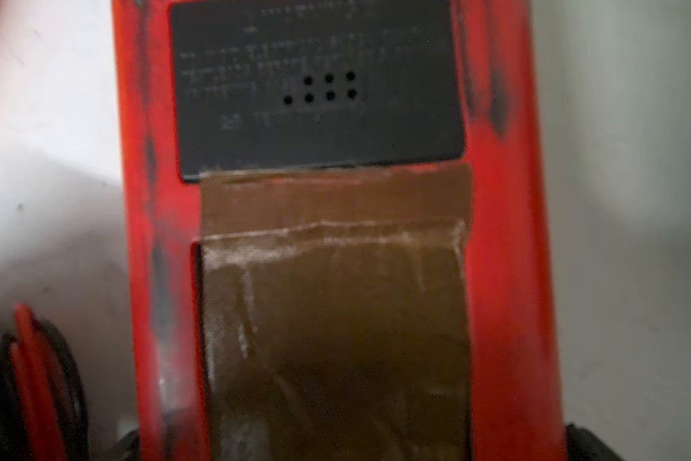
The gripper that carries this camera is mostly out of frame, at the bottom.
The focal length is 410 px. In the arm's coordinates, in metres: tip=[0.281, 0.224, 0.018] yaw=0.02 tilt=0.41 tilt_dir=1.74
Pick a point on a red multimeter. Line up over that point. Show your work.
Red multimeter: pixel (318, 66)
Going straight down, the gripper lands at: (358, 429)
Offset right in the image ≈ -0.006 m
Offset up in the image ≈ 0.077 m
Image right, in the arm's axes = (cos(yaw), sin(yaw)) = (cos(0.02), sin(0.02)) = (1.000, 0.020)
Image up, in the arm's axes = (-sin(yaw), cos(yaw)) = (-0.020, 1.000)
Move = offset right × image right + offset up × image up = -0.006 × (1.000, 0.020) + 0.077 × (-0.020, 1.000) = (-0.008, 0.077) m
New position = tip + move = (0.281, 0.224) + (-0.008, 0.077) = (0.273, 0.301) m
Length of the move = √((-0.008)² + 0.077²) = 0.077 m
Lined up before moving (within 0.02 m)? 0.077 ≥ 0.02, so no
